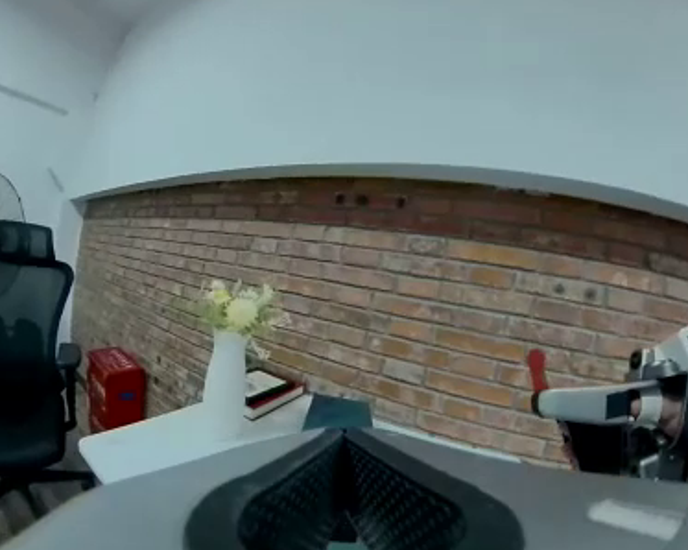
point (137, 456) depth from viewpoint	0.364 m
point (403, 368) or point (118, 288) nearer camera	Point (403, 368)
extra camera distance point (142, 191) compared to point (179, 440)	0.912 m
